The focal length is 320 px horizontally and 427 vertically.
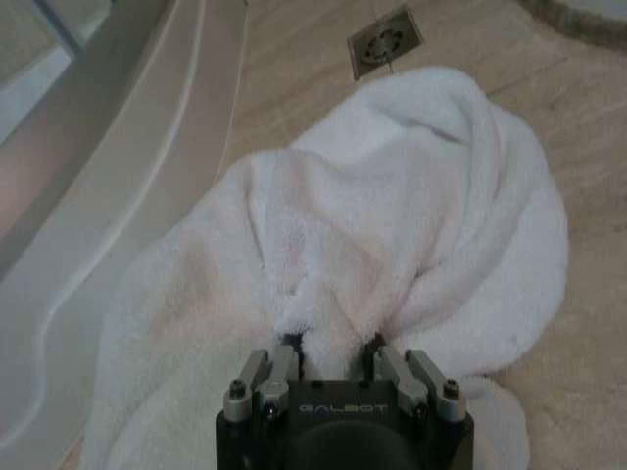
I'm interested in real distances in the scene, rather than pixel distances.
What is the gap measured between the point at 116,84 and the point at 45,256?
0.17m

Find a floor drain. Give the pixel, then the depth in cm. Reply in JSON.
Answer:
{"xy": [386, 41], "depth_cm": 47.0}

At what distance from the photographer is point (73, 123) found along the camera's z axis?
0.34 m

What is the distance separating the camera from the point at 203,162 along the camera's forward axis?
47.6cm

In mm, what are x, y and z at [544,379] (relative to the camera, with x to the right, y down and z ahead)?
(150, 69, 207)

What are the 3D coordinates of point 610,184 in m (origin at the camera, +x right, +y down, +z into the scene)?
(0.240, -0.033, 0.256)

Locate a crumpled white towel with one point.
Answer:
(392, 216)

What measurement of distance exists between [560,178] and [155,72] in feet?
1.57

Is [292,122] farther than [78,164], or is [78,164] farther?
[292,122]

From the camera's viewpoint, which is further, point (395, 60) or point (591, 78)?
point (395, 60)

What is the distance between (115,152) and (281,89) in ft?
0.85

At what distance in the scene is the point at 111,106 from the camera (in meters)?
0.37

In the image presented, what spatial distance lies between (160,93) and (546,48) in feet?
1.55

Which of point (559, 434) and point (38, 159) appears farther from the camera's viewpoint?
point (38, 159)

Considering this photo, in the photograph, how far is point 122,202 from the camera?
0.37 metres

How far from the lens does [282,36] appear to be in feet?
1.98

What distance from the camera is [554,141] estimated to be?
29.7 centimetres

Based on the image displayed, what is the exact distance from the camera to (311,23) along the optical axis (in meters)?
0.58

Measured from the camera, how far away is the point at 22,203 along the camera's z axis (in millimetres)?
312
